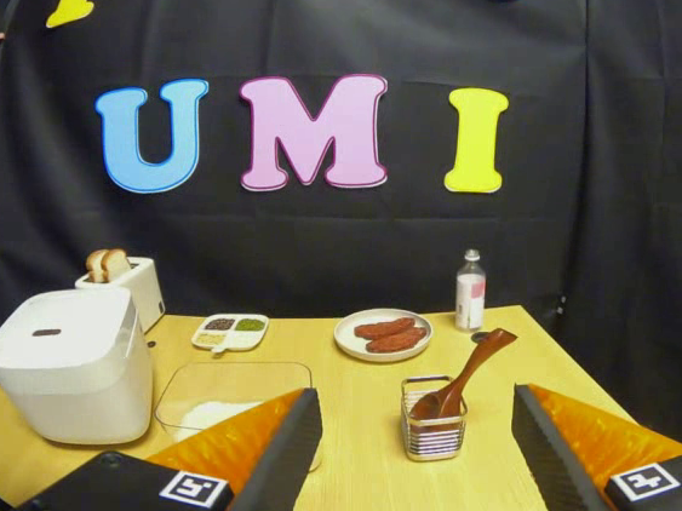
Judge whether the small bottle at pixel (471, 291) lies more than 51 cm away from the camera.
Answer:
yes
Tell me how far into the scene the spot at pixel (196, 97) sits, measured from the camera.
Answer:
86.2 cm
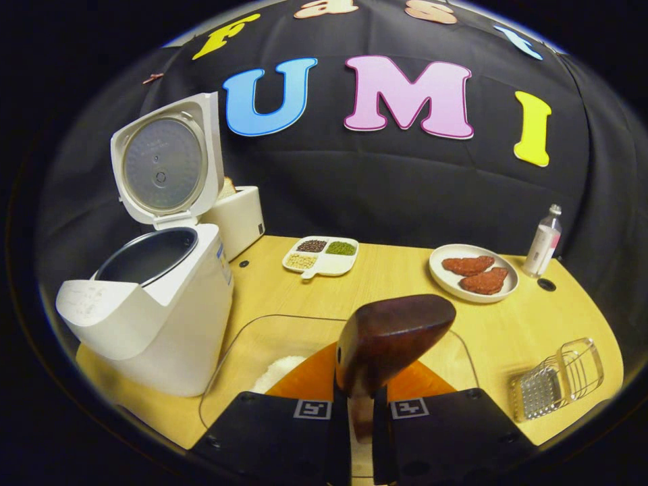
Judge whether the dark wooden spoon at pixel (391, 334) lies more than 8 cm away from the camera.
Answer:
no
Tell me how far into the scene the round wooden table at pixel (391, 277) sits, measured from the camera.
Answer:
41.1 cm
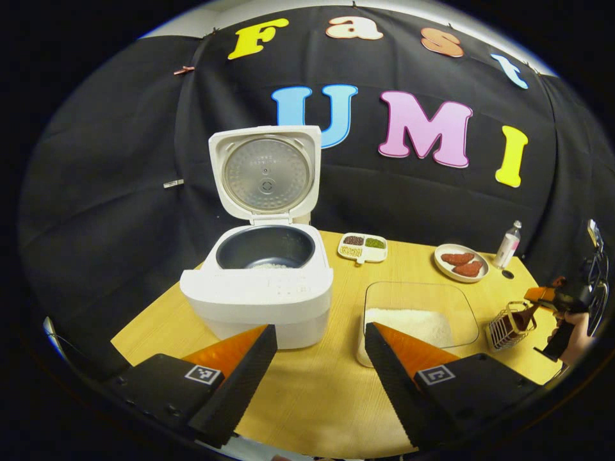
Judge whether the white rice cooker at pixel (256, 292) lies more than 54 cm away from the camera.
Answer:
no
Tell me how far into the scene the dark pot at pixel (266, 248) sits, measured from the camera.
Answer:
50.1 cm
